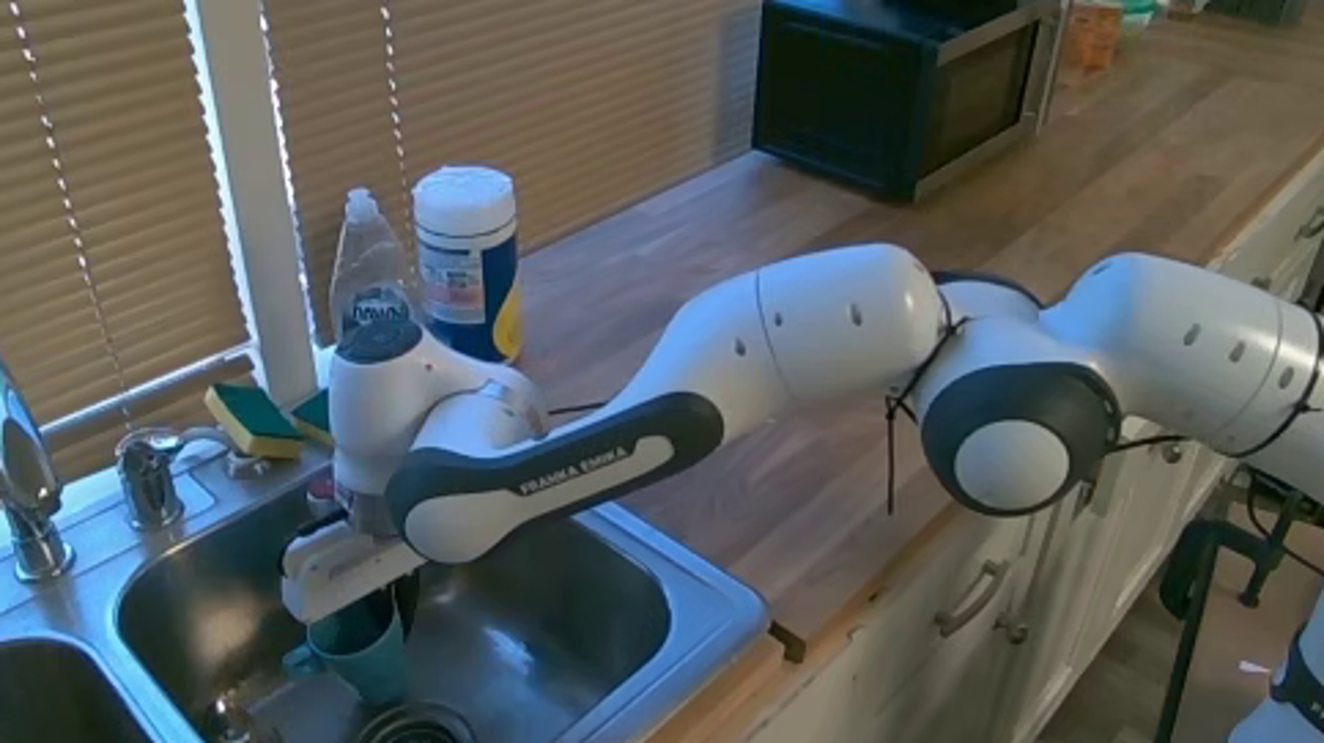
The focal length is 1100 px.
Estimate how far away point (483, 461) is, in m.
0.791
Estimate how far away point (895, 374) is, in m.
0.757
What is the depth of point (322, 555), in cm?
91.8
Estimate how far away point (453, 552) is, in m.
0.802
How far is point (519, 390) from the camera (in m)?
0.886
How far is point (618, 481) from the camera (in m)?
0.775
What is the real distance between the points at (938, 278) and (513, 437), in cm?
34.1
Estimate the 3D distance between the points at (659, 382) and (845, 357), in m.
0.127
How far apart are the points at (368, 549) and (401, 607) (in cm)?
10.2
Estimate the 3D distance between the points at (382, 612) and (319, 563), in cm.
12.2
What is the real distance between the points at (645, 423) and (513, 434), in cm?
13.4
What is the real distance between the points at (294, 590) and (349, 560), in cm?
5.1
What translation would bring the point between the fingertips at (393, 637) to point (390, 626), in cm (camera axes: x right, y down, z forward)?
0.1, -1.9, -2.7
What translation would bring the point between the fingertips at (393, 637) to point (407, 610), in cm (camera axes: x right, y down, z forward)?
1.6, -3.2, -2.2
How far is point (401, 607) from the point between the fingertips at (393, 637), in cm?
4.9
